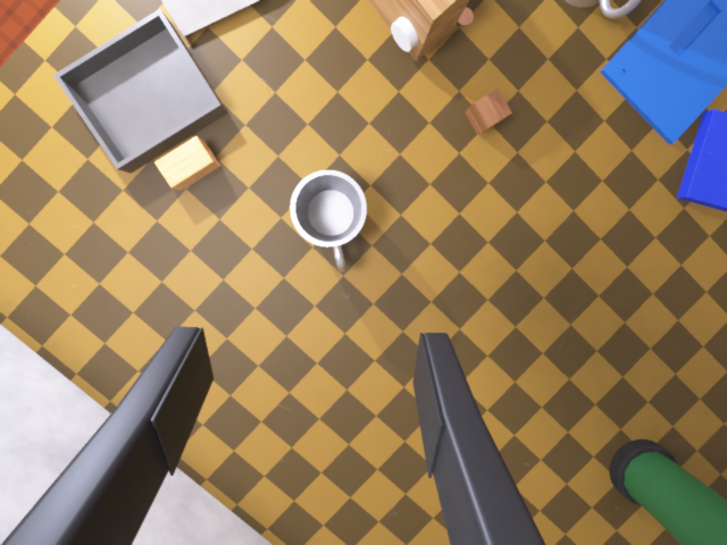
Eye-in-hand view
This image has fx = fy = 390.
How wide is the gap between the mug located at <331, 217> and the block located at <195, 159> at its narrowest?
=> 11.2 centimetres
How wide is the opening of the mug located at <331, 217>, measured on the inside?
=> 7.3 centimetres
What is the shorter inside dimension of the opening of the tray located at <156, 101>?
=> 11.3 centimetres
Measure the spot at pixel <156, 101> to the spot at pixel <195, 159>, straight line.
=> 9.4 centimetres
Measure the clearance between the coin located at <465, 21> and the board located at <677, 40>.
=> 18.1 centimetres
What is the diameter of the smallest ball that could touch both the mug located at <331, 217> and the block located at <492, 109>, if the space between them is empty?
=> 17.8 centimetres
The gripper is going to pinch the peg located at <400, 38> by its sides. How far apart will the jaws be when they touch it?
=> 3.4 centimetres
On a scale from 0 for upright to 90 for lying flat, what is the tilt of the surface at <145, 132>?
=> 90 degrees
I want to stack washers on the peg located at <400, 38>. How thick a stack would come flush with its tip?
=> 1.2 centimetres
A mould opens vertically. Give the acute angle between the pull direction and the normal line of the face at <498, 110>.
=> 0 degrees
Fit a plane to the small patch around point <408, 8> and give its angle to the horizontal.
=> 90 degrees
